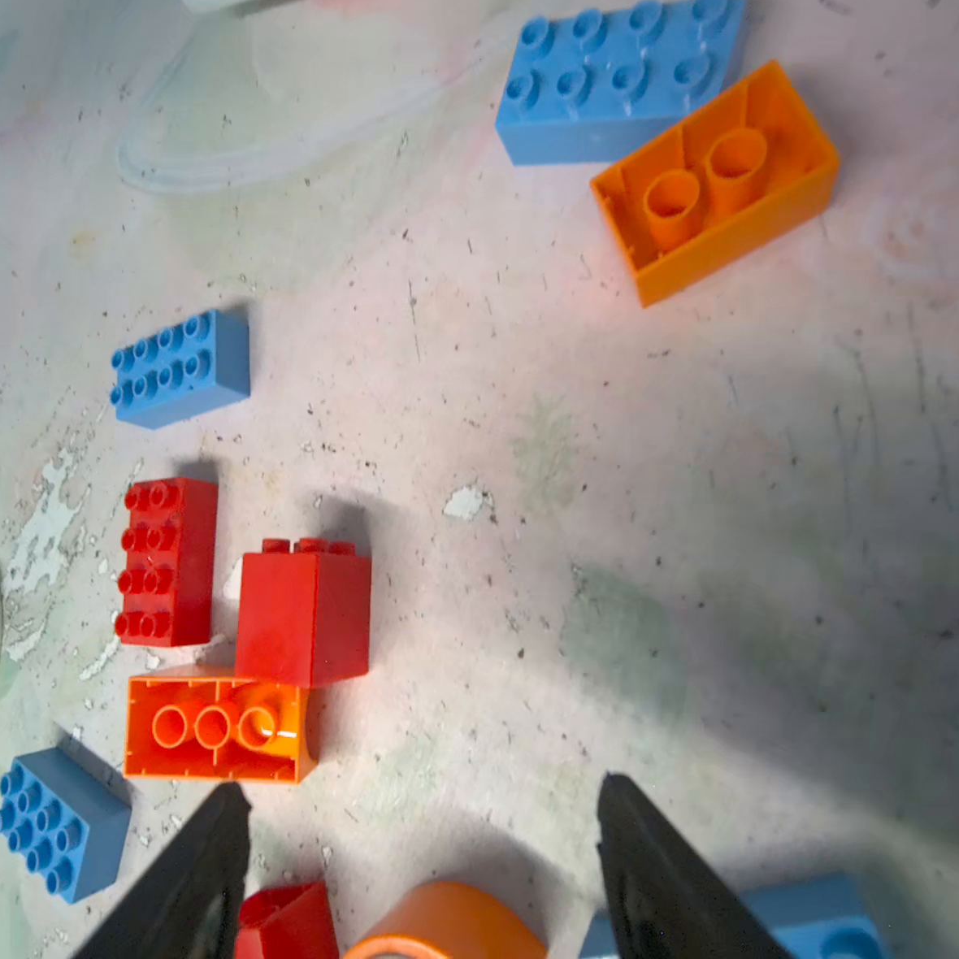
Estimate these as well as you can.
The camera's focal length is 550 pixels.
Straight-line distance, gripper fingertips to the big blue brick located at (x=615, y=73), in cm?
=> About 18.1 cm.
Please report the distance between the lens and the small blue brick located at (x=62, y=822). [cm]
=> About 23.4 cm.
What lateral offset do the fingertips have to make up to be aligned with the small blue brick located at (x=62, y=822), in cm?
=> 14.9 cm left.
How far in front of the end effector tip, along its axis, is the red cube located at (x=306, y=584), in cm?
=> About 7.8 cm.
distance left right from fingers to the red cube located at (x=306, y=584), in cm?
=> 3.3 cm left.
